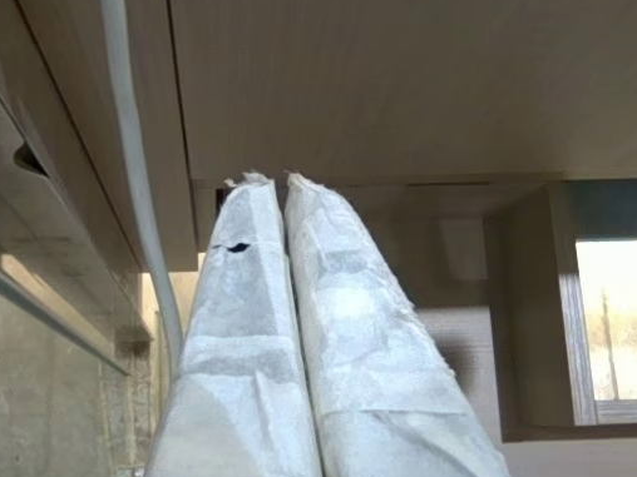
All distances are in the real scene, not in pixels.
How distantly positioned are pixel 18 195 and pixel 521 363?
48.6 cm

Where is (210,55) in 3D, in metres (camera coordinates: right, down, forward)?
(-0.049, -0.079, 0.348)

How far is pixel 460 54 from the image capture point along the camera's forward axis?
1.212ft

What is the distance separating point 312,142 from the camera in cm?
46.9

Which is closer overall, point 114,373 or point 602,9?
point 602,9

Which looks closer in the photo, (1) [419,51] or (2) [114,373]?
(1) [419,51]

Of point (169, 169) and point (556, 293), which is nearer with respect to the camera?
point (169, 169)

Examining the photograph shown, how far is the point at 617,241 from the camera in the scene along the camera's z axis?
2.697ft

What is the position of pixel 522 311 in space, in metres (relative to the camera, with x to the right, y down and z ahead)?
(0.167, 0.061, 0.716)

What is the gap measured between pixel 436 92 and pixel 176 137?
0.140m

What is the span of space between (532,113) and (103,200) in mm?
265

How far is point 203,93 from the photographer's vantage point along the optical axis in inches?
15.25

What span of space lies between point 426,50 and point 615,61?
0.093 metres

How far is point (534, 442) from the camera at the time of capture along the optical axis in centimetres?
74.5

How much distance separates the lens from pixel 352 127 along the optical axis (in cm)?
45.1

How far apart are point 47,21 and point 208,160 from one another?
19.1 centimetres

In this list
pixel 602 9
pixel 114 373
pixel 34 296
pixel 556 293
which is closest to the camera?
pixel 602 9

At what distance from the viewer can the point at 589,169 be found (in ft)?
1.911

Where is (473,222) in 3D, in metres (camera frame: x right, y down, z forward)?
(0.136, -0.015, 0.770)

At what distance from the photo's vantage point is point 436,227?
0.765m

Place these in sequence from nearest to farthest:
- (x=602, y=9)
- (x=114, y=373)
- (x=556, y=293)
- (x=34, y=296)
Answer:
1. (x=602, y=9)
2. (x=34, y=296)
3. (x=556, y=293)
4. (x=114, y=373)

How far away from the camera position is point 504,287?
746 millimetres

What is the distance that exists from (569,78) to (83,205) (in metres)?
0.260
